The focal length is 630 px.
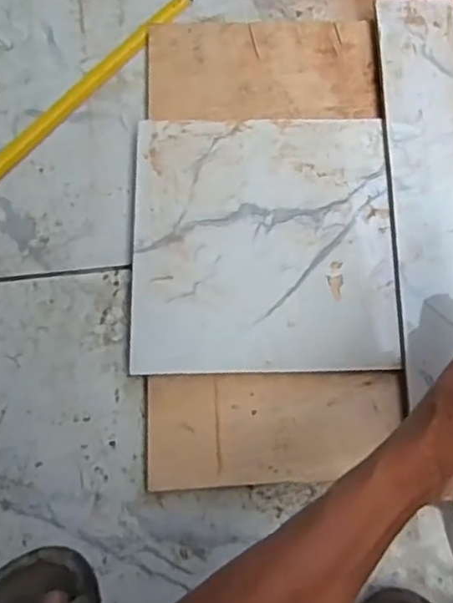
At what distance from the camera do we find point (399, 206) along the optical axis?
581 millimetres

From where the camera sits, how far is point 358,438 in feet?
1.866

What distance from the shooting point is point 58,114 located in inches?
26.23

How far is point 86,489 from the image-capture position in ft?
1.956

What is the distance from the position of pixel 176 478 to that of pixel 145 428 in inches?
2.08

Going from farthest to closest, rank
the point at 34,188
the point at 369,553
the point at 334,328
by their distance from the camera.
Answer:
the point at 34,188 > the point at 334,328 > the point at 369,553

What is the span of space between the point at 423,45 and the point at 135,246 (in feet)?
1.170

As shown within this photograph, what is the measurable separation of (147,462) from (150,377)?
7.4 cm

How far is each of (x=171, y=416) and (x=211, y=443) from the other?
4.3 centimetres

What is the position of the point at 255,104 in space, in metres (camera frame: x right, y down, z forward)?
(0.030, -0.202, 0.626)

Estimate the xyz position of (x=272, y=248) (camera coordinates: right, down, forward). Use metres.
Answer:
(0.046, -0.051, 0.591)

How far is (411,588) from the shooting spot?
0.559m

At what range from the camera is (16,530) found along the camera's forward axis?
23.57 inches

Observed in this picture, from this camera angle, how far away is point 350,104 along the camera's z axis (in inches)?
24.54

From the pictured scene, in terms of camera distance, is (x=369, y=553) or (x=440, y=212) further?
(x=440, y=212)

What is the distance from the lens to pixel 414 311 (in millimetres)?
560

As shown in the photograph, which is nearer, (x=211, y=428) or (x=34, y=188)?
(x=211, y=428)

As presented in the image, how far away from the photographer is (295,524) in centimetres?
36.9

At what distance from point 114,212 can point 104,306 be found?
3.71 inches

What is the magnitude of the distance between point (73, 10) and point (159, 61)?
0.422 feet

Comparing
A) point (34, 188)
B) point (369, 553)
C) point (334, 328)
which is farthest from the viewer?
point (34, 188)

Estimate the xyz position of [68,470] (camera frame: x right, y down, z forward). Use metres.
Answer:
(-0.139, 0.150, 0.600)
